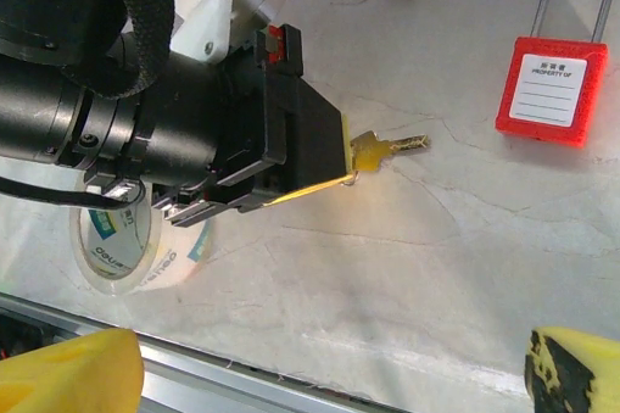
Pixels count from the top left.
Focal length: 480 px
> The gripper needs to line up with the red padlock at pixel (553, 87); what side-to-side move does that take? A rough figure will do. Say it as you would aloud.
one hundred one millimetres to the right
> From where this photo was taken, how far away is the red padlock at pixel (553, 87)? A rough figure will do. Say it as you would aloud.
two hundred fourteen millimetres
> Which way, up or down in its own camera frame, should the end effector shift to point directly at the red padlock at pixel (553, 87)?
up
